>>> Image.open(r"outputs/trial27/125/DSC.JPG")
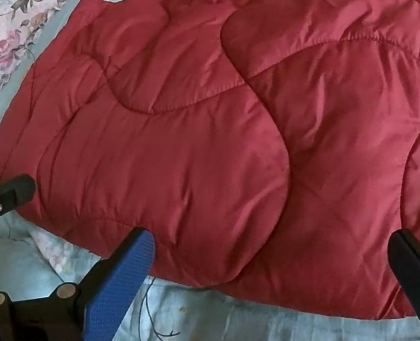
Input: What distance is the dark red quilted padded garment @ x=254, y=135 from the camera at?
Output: 15.7 centimetres
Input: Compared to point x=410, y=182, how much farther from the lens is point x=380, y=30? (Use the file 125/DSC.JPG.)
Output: 3.2 centimetres
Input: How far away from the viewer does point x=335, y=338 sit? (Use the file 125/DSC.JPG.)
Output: 15.3 centimetres
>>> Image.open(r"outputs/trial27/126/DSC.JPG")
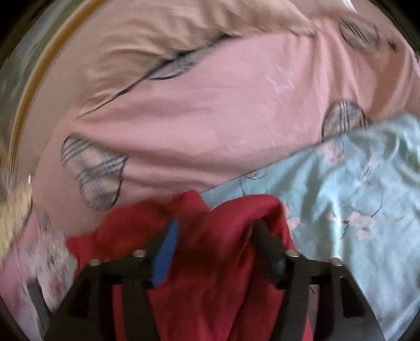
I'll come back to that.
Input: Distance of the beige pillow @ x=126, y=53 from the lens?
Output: 20.1 centimetres
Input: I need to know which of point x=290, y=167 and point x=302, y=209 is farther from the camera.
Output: point x=290, y=167
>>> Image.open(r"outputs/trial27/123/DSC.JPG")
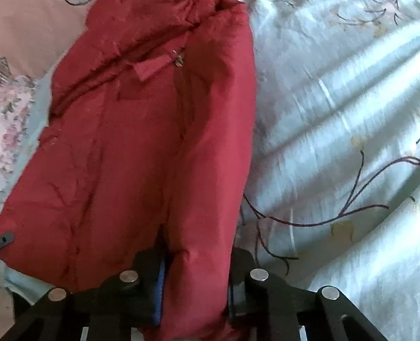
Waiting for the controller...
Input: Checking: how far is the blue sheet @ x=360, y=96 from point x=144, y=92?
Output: 23.0 centimetres
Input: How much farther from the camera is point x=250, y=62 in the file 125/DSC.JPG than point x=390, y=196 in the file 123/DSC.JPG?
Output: 7.8 centimetres
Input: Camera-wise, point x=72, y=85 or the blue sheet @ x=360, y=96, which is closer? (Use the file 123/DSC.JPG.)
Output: the blue sheet @ x=360, y=96
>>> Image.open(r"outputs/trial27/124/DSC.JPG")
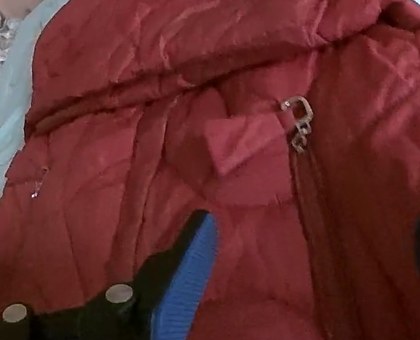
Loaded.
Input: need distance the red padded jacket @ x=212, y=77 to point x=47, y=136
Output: 24.3 centimetres
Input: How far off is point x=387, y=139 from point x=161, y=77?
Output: 20.1 centimetres
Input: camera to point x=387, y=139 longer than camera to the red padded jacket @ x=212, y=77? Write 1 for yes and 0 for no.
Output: 0
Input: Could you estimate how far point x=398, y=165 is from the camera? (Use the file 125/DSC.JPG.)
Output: 13.0 centimetres
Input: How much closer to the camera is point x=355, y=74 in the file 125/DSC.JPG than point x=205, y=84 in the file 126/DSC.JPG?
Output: 9.7 centimetres
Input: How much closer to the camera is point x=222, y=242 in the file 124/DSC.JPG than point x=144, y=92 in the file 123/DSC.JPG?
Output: 5.0 centimetres
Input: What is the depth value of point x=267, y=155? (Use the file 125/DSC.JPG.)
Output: 15.2 centimetres
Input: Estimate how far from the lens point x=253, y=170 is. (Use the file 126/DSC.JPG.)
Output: 31.4 centimetres
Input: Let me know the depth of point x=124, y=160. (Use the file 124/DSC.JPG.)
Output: 33.3 centimetres
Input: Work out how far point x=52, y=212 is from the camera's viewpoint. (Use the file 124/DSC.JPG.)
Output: 35.6 centimetres
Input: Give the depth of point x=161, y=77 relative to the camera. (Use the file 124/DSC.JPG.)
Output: 31.6 centimetres
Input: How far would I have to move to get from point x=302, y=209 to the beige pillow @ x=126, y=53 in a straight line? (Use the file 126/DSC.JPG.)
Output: 42.3 centimetres
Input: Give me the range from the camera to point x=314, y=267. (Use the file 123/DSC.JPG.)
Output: 11.4 centimetres
